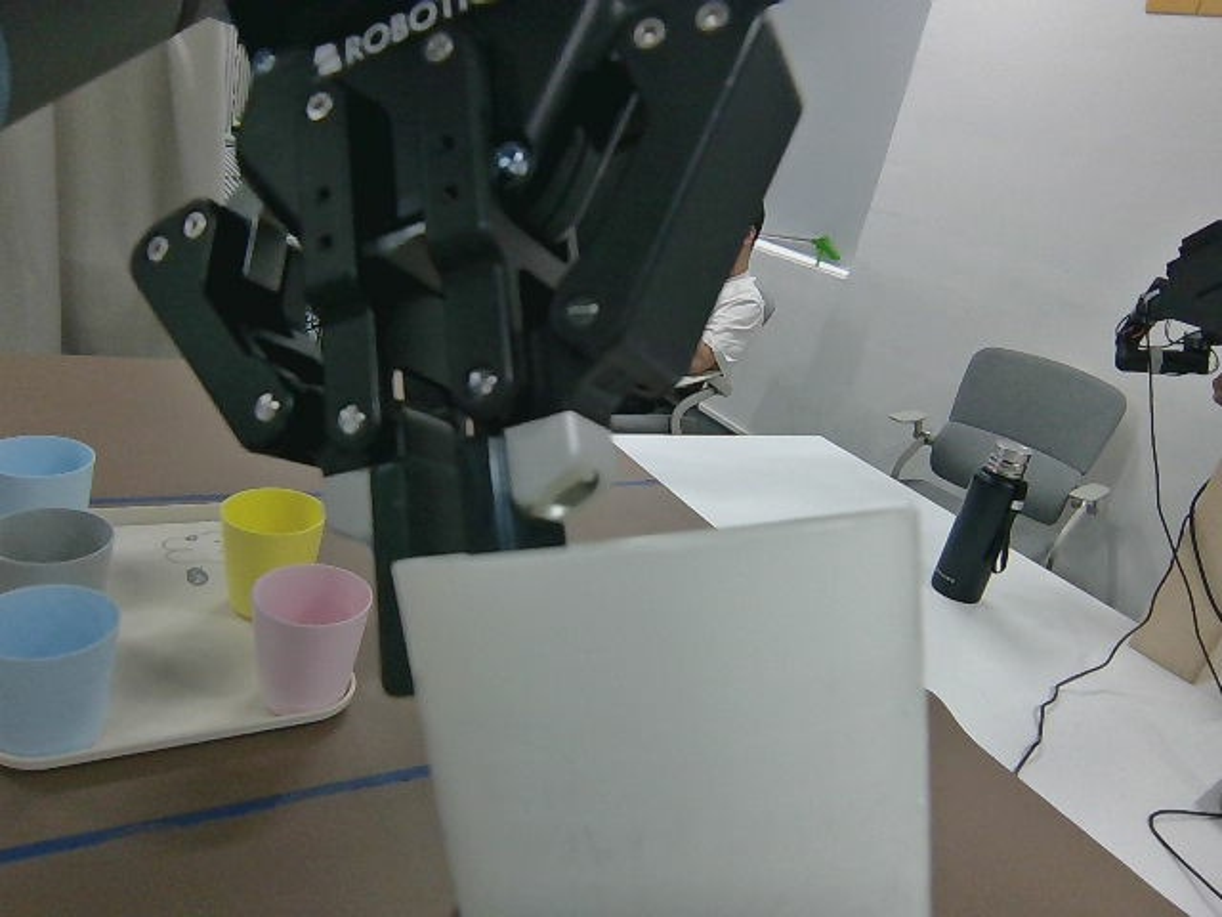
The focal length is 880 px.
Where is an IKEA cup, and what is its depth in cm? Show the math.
Pixel: (58, 629)
Edge pixels: (60, 585), (60, 753)
Size in pixels = 753 - 585 = 168 px
Physical size: about 9.9 cm
Distance = focal length * physical size / size in pixels = 880 * 9.9 / 168 = 51.9 cm
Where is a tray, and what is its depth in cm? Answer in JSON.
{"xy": [184, 688], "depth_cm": 59.9}
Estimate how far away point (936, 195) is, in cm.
297.3
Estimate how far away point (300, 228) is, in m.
0.168
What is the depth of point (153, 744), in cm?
53.9
